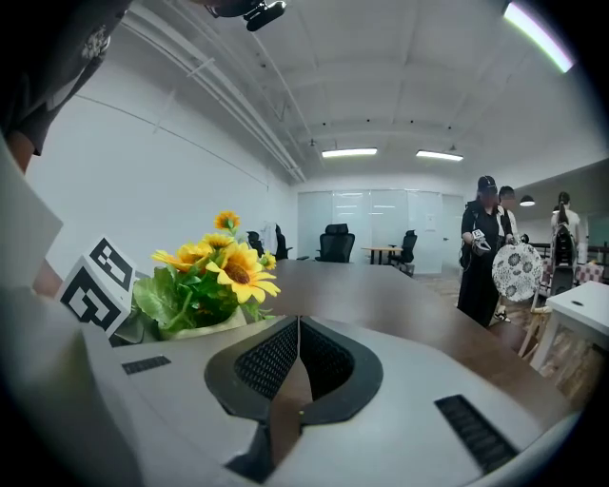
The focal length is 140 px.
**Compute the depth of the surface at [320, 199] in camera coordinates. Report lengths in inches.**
~155.2 inches

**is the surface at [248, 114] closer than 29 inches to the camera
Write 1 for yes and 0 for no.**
0

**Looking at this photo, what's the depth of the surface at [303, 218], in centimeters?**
~406.6 centimeters

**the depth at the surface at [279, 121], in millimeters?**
~2311 millimeters

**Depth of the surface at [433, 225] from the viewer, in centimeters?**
~312.9 centimeters

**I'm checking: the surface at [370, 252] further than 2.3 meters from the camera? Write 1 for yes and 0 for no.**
1

